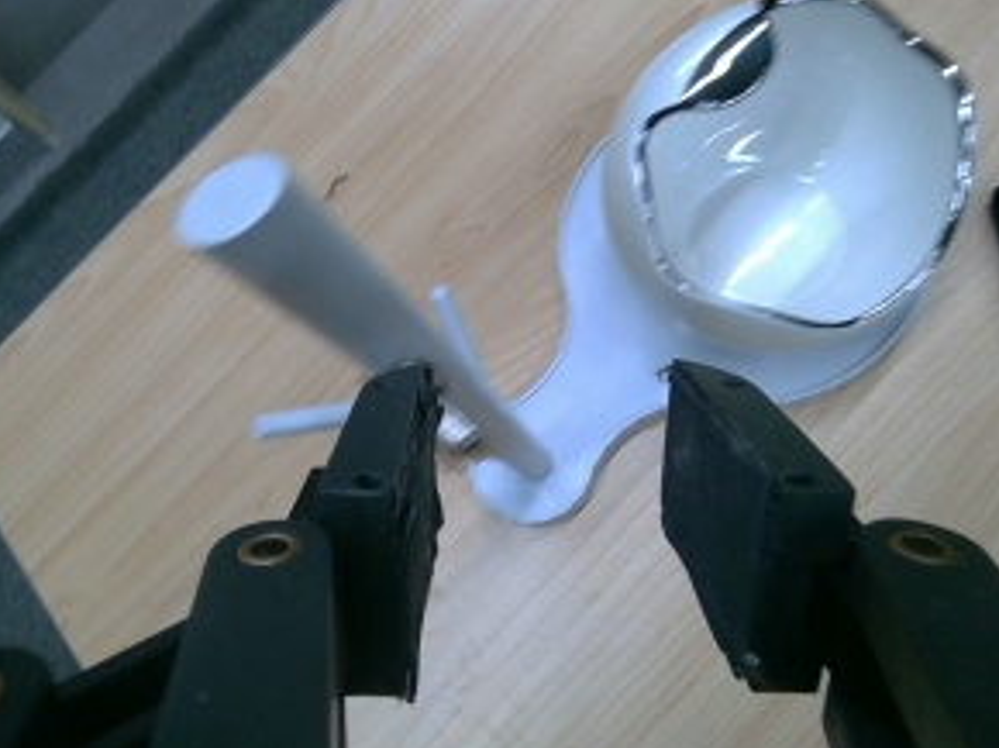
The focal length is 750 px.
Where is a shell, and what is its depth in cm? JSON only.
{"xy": [797, 160], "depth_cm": 34.1}
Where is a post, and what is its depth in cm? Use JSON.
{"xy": [315, 270], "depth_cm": 13.9}
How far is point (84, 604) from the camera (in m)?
0.396
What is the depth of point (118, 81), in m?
1.273
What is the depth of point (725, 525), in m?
0.084
